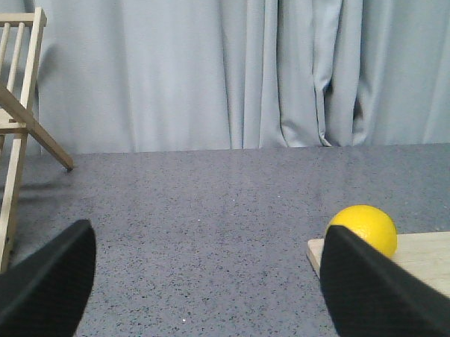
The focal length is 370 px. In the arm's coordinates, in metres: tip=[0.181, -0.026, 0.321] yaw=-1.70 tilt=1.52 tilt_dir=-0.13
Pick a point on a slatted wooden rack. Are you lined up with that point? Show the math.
Slatted wooden rack: at (2, 128)
Where the gripper would land, going straight down: below the image
Offset right in the image: about -0.256 m
Offset up in the image: about 0.343 m
Image right, in the arm's axes = (cos(yaw), sin(yaw)) = (cos(-1.70), sin(-1.70)) = (-0.129, -0.992)
Image up, in the arm's axes = (-sin(yaw), cos(yaw)) = (0.992, -0.129)
Move = offset right * image right + offset up * image up = -0.256 * (-0.129, -0.992) + 0.343 * (0.992, -0.129) = (0.373, 0.210) m
Goal = tip + move = (0.181, -0.026) + (0.373, 0.210) = (0.554, 0.184) m
Length of the move = sqrt(0.373^2 + 0.210^2) = 0.428 m
Lined up (within 0.02 m)? 0.428 >= 0.02, so no
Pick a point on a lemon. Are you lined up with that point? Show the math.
Lemon: at (364, 229)
Where the gripper would land, going straight down: below the image
Offset right in the image: about 0.154 m
Offset up in the image: about 0.210 m
Image right, in the arm's axes = (cos(yaw), sin(yaw)) = (cos(-1.70), sin(-1.70)) = (-0.129, -0.992)
Image up, in the arm's axes = (-sin(yaw), cos(yaw)) = (0.992, -0.129)
Move = offset right * image right + offset up * image up = 0.154 * (-0.129, -0.992) + 0.210 * (0.992, -0.129) = (0.188, -0.180) m
Goal = tip + move = (0.181, -0.026) + (0.188, -0.180) = (0.369, -0.206) m
Length of the move = sqrt(0.188^2 + (-0.180)^2) = 0.260 m
Lined up (within 0.02 m)? 0.260 >= 0.02, so no
